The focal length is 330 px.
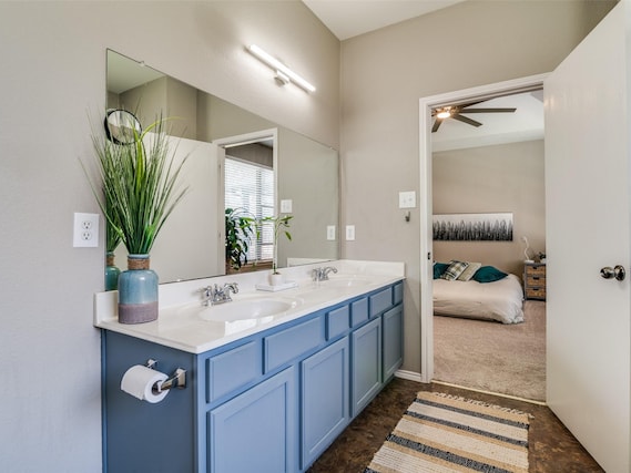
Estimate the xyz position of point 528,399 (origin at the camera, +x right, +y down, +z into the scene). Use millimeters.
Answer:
(1402, 1071, 2110)

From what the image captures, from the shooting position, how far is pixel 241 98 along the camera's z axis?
1835mm

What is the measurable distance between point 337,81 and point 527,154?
420 centimetres

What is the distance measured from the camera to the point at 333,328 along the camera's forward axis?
1589 mm

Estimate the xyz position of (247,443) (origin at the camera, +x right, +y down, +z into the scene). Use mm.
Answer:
(-226, 701, 1131)

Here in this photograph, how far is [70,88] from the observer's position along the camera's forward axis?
1164mm

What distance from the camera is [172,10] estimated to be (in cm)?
147

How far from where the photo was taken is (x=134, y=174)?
1.21m

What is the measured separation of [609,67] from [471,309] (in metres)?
3.02

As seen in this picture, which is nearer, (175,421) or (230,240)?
(175,421)

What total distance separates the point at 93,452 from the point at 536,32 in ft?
10.1

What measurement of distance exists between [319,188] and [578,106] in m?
1.62

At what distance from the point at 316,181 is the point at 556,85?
159 centimetres

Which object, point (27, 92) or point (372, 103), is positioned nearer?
point (27, 92)

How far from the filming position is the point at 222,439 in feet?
3.40

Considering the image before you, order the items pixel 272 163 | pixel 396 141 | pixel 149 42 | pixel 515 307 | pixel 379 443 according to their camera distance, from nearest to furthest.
1. pixel 149 42
2. pixel 379 443
3. pixel 272 163
4. pixel 396 141
5. pixel 515 307

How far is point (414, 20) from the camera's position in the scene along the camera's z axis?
2.43 m

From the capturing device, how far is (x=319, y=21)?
249 cm

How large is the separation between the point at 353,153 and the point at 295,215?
2.67 feet

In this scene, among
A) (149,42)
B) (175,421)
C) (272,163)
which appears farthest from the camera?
(272,163)

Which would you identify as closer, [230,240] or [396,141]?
[230,240]

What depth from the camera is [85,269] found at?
3.93 feet

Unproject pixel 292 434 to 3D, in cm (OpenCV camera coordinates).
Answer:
(-9, 79, 133)
